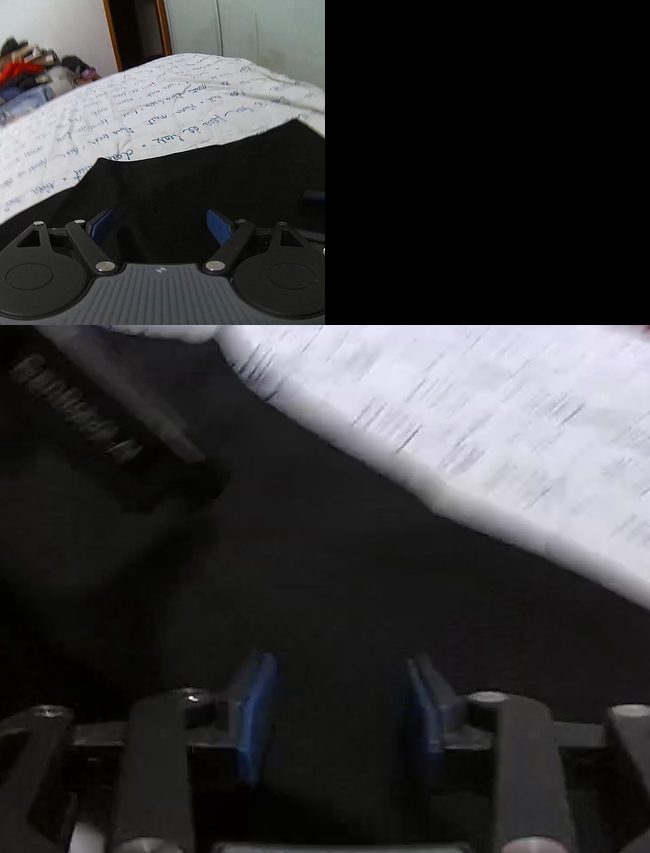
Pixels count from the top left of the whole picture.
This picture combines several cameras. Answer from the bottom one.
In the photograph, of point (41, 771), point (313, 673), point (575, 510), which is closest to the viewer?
point (41, 771)

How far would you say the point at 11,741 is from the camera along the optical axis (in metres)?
0.082

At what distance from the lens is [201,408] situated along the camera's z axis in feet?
0.740

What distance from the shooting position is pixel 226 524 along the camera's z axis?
0.600 ft

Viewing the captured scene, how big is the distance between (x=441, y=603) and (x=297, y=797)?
7.3cm

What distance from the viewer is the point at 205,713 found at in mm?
99

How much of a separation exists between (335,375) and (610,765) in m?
0.257

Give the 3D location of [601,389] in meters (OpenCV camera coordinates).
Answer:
(0.188, -0.133, 0.404)

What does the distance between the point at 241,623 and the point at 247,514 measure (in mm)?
41

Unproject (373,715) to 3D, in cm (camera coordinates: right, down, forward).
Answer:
(1.1, 2.9, 14.8)

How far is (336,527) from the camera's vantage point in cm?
19.4

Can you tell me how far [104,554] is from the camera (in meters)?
0.162

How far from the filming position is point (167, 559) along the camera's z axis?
0.551 feet

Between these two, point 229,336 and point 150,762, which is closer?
point 150,762

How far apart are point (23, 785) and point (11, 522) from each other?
0.109m

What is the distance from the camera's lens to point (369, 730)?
0.145 metres

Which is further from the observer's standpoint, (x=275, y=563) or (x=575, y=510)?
(x=575, y=510)
